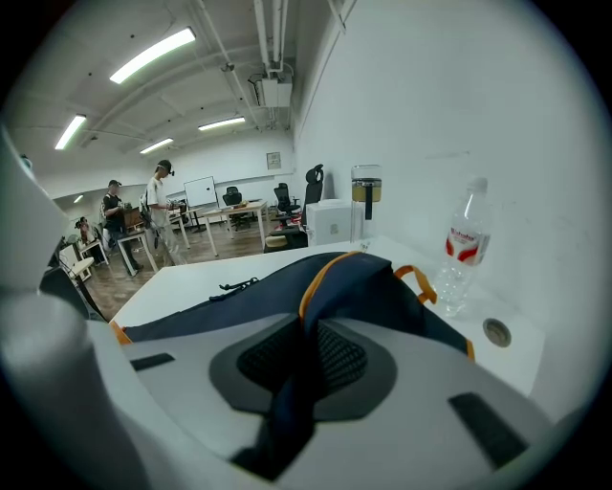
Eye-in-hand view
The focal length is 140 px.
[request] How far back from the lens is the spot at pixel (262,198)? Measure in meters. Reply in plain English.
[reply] About 4.77 meters.
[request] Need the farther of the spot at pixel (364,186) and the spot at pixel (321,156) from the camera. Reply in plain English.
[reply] The spot at pixel (321,156) is further.
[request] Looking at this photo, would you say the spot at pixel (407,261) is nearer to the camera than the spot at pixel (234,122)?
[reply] Yes
